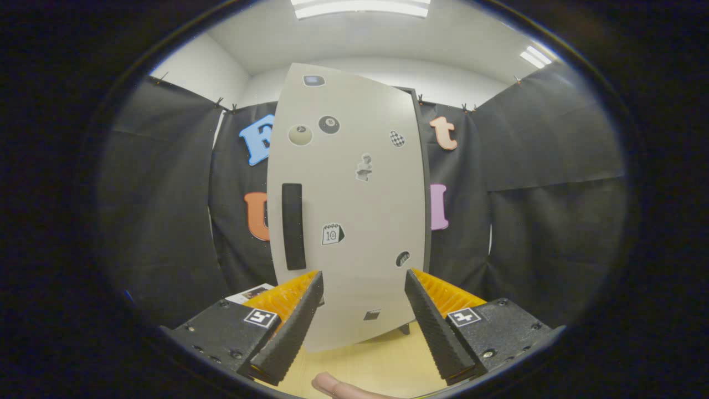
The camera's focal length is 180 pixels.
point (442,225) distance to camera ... 98.3 cm
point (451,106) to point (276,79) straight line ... 167.9 cm
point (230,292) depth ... 76.2 cm
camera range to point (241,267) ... 79.5 cm
